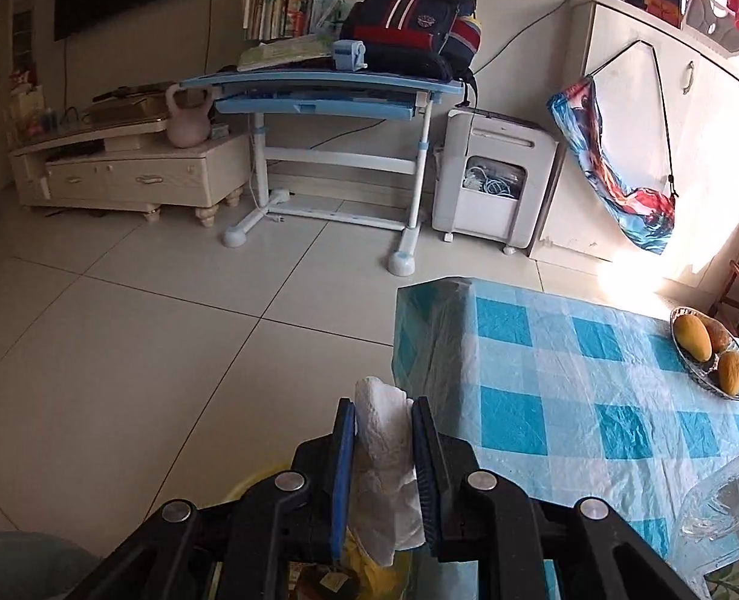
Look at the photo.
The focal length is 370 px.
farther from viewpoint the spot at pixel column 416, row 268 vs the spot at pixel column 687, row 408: The spot at pixel column 416, row 268
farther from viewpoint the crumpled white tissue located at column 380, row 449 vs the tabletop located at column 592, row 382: The tabletop
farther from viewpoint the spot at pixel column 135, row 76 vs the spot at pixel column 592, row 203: The spot at pixel column 135, row 76
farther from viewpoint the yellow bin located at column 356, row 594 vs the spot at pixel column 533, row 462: The yellow bin located at column 356, row 594
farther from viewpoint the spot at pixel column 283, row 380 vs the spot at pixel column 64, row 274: The spot at pixel column 64, row 274
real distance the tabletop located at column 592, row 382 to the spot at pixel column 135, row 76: 2061mm
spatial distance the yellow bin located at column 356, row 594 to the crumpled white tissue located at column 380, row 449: 506mm
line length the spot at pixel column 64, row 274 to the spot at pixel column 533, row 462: 1533mm
